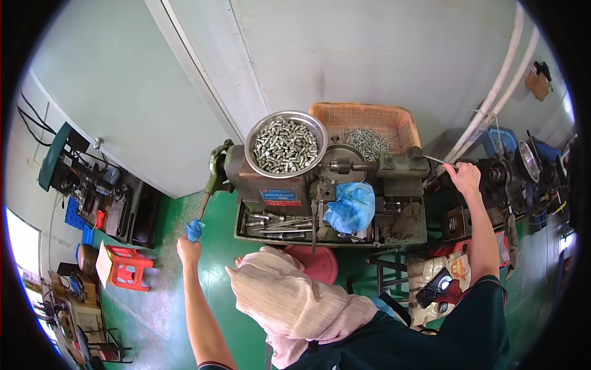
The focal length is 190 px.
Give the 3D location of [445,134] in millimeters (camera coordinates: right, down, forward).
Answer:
(974, -317, 901)

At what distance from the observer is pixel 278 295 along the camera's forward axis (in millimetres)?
365

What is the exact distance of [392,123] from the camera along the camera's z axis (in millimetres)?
691

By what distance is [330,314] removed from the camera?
340mm

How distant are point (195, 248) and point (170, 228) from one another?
4.979 ft

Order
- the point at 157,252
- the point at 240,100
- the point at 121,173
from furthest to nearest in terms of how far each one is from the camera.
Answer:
the point at 121,173, the point at 157,252, the point at 240,100

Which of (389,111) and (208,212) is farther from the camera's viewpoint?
(208,212)

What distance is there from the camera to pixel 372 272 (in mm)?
1139

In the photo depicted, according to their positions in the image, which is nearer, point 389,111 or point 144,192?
point 389,111

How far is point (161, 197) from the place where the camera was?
159.2 cm

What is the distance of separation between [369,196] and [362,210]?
0.040 metres

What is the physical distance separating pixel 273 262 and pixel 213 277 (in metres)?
1.147

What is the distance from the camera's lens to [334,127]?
76.3cm

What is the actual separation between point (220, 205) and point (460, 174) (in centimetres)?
157.5

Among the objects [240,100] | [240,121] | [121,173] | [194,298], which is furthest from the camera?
[121,173]

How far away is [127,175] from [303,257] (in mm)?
2193

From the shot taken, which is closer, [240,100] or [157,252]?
[240,100]

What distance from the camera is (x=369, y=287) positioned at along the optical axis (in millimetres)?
1037

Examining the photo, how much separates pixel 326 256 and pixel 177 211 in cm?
147.7

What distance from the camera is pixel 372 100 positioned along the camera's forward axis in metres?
0.763

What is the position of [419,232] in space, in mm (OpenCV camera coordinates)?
(439, 169, 542)

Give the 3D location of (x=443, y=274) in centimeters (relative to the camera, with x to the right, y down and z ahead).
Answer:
(56.2, 33.9, 48.0)

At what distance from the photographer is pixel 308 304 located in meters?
0.336
